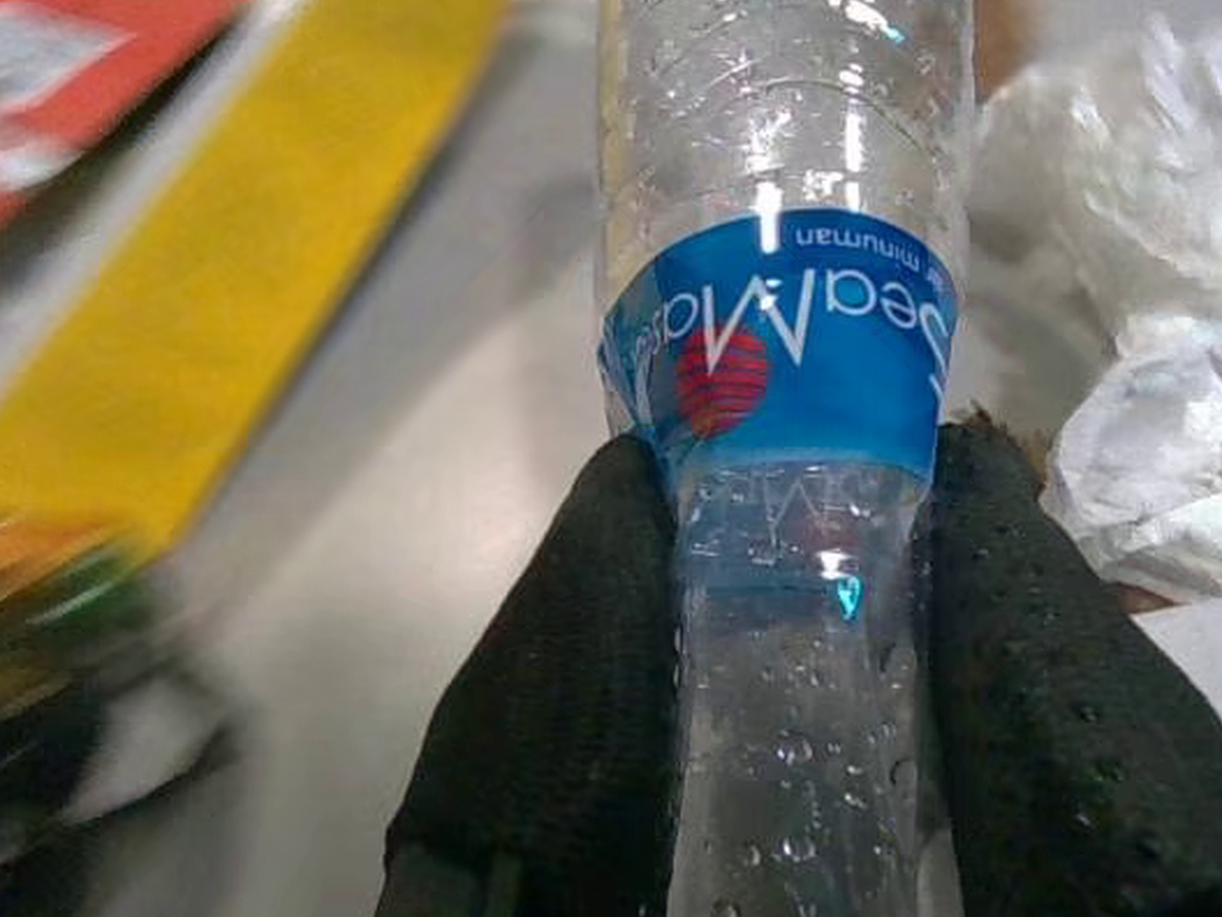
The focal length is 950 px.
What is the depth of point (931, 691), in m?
0.078
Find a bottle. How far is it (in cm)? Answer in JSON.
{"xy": [788, 79], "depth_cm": 9.8}
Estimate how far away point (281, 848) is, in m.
0.114
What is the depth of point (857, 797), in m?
0.073
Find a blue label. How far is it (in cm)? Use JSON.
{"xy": [755, 346], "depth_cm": 8.4}
